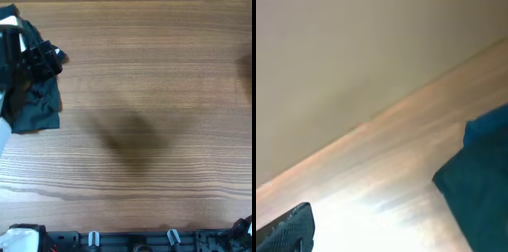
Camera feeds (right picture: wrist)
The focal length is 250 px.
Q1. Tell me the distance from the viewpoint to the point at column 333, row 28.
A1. 41.7 cm

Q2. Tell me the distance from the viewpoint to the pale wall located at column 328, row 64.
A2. 47.7 cm

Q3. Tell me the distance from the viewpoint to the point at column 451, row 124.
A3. 52.2 cm

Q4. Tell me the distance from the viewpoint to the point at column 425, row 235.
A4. 47.3 cm

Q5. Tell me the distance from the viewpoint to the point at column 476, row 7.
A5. 44.1 cm

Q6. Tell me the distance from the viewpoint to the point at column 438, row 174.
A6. 41.4 cm

